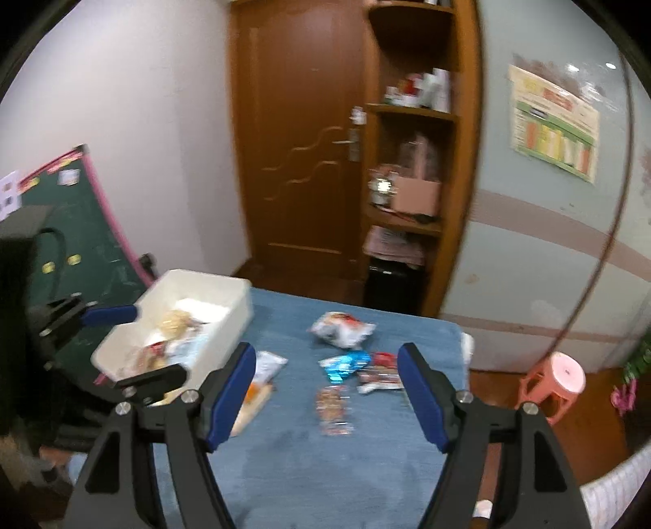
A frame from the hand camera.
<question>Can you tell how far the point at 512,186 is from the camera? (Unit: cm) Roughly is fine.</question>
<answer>58</answer>
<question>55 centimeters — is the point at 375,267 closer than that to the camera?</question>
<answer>No</answer>
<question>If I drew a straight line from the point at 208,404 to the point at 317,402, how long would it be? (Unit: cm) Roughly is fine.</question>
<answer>31</answer>
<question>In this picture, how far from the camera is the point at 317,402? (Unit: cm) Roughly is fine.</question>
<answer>35</answer>
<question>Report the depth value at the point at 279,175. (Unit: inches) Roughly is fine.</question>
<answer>57</answer>
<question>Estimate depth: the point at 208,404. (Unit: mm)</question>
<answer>69</answer>
